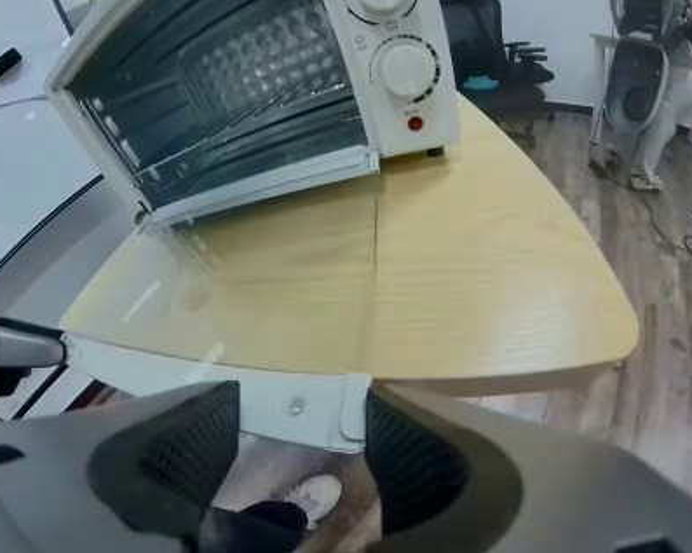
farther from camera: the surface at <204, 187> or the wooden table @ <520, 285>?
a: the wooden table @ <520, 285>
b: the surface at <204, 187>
b

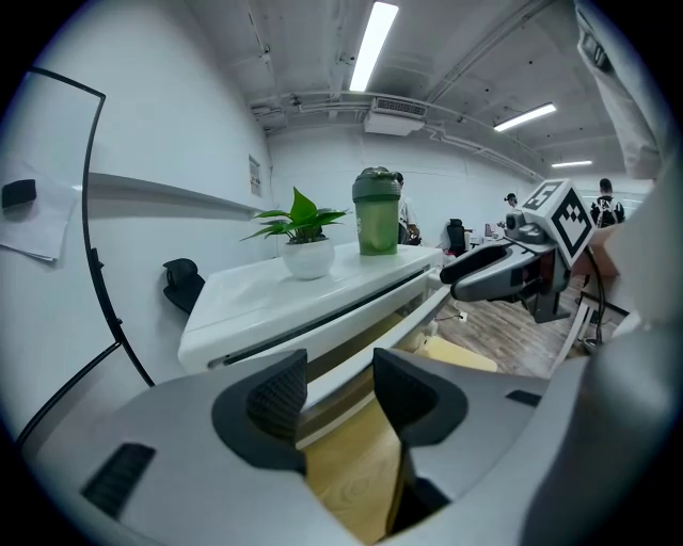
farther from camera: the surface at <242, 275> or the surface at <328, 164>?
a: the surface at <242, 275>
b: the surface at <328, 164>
b

